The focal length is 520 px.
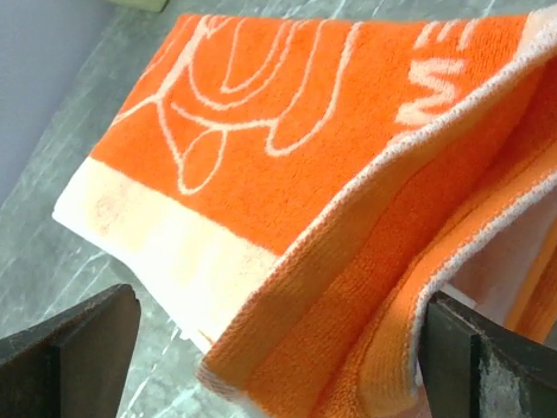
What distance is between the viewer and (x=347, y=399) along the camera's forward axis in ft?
0.479

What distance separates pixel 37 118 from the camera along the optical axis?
0.714 metres

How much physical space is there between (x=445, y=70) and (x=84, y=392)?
166 mm

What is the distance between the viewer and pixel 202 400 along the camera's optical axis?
265mm

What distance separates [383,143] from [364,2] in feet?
0.423

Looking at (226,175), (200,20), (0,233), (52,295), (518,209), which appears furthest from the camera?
(0,233)

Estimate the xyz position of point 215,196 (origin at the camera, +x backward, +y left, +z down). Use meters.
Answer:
(-0.289, 0.035, -0.007)

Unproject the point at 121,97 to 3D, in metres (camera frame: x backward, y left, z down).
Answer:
(-0.537, 0.160, -0.113)

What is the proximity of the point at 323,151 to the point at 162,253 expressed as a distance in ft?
0.407

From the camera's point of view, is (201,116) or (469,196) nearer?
(469,196)

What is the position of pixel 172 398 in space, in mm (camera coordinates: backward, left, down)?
(-283, 59, 105)

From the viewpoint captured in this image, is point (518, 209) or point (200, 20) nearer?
point (518, 209)

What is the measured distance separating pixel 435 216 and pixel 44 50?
0.680m

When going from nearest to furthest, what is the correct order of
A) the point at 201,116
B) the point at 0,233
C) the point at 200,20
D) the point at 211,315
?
the point at 211,315 < the point at 201,116 < the point at 200,20 < the point at 0,233

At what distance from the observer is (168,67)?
1.209ft

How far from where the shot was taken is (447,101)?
0.640 ft

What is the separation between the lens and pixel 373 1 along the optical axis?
30.0 cm

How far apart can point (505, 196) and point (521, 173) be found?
0.033 feet

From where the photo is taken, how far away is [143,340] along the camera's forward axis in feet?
1.075

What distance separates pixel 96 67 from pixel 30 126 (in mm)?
145

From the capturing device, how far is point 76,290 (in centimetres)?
43.1

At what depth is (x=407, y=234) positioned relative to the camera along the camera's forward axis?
0.141 m

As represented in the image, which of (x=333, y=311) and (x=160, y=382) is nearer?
(x=333, y=311)
